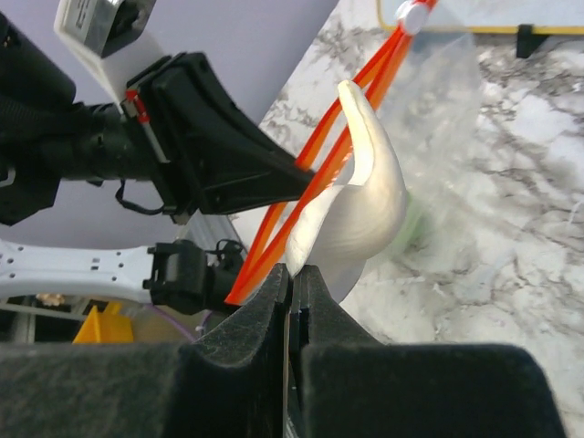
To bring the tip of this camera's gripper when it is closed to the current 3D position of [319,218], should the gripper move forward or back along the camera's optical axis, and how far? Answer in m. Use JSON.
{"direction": "back", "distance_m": 0.019}

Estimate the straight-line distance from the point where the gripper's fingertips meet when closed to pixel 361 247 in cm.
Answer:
2.6

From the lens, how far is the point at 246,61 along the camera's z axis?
713 mm

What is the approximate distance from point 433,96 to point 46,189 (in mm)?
402

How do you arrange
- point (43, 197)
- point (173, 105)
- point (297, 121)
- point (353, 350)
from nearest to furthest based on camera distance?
point (353, 350) → point (173, 105) → point (43, 197) → point (297, 121)

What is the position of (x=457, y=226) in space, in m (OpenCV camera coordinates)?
(0.165, 0.008, 0.384)

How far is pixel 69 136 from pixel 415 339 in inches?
13.36

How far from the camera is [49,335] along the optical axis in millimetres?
2394

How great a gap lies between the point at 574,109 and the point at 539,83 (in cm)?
4.7

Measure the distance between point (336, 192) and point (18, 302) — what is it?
263.5 centimetres

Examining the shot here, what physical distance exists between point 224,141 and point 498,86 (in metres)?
0.307

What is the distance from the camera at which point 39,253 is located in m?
0.500

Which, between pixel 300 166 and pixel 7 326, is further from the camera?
pixel 7 326

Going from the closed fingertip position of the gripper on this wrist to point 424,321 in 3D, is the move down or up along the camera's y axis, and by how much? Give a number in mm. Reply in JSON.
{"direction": "down", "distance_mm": 81}

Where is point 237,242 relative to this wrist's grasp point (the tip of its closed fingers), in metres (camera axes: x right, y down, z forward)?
(-0.090, 0.019, 0.510)

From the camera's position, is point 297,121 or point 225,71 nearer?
point 297,121

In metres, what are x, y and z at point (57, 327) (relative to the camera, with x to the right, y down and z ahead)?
(-1.385, 0.640, 2.395)

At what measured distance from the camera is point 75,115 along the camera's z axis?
268 mm

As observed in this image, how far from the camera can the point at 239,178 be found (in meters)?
0.272

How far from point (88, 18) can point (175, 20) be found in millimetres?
490

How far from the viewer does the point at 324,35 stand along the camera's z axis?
0.675 metres

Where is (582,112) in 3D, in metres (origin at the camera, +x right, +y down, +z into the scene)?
(0.254, -0.093, 0.328)

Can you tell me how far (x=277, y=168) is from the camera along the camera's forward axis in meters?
0.263

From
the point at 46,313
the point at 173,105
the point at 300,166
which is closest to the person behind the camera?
the point at 173,105

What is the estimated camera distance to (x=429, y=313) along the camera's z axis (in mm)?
377

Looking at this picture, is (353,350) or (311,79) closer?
(353,350)

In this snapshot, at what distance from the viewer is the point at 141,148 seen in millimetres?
247
